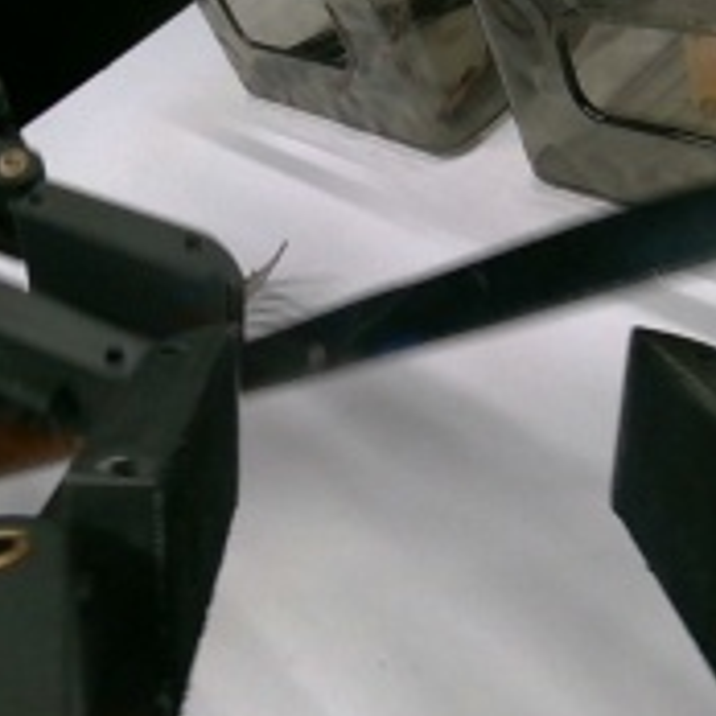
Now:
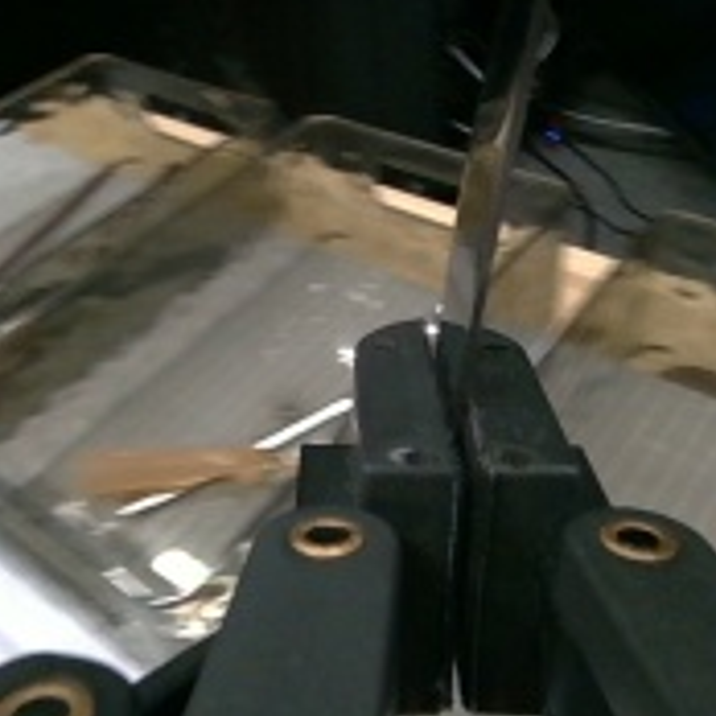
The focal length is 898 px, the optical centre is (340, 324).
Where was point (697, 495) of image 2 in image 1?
out of view
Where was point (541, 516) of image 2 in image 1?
on the gripper
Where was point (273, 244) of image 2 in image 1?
out of view
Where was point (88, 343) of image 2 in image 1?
out of view
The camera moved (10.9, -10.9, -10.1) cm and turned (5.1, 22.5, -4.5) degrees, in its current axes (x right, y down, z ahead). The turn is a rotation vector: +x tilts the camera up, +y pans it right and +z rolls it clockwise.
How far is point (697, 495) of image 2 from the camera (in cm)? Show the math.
Match in image 1: out of view, so can't triangulate
Depth ≈ 36.2 cm
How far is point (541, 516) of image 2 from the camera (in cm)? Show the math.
Match in image 1: it moves with the camera, so can't triangulate
Depth ≈ 7.6 cm
